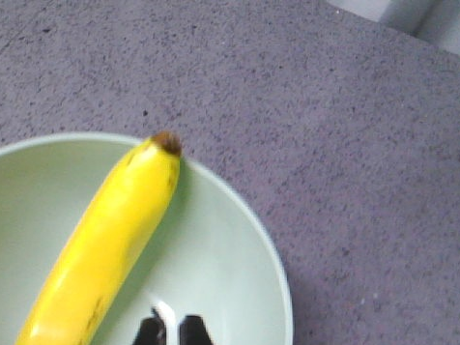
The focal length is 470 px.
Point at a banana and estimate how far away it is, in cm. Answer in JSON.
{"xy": [124, 213], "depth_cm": 24.7}
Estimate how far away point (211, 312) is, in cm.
28.4
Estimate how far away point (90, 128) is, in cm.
39.1
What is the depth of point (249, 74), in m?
0.439
